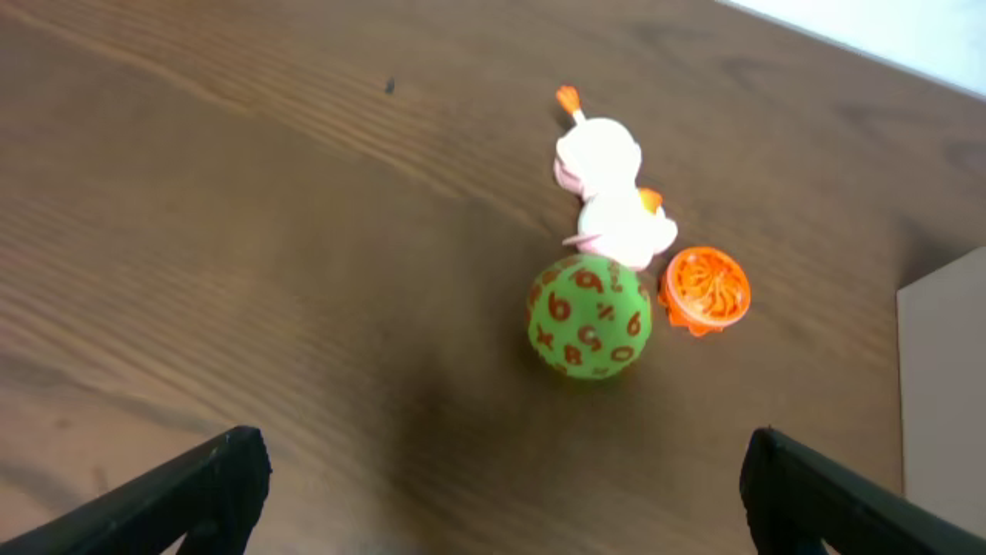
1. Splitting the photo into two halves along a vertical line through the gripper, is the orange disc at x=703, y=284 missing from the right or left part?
left
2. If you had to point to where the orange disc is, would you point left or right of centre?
right
